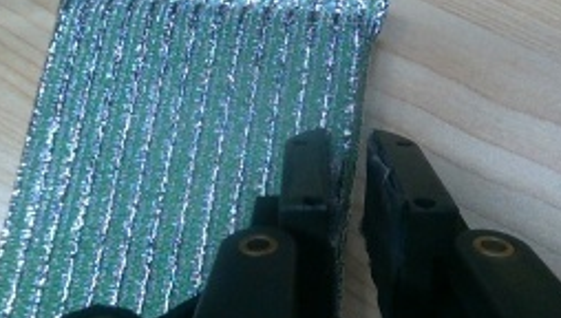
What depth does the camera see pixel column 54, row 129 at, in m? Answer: 0.132 m.
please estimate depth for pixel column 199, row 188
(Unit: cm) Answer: 10.8 cm.
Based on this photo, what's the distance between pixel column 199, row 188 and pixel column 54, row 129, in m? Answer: 0.052 m.
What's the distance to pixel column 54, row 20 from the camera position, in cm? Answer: 15.0 cm.
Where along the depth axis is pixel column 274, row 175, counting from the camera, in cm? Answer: 10.8 cm.
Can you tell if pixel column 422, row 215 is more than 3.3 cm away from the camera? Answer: Yes.
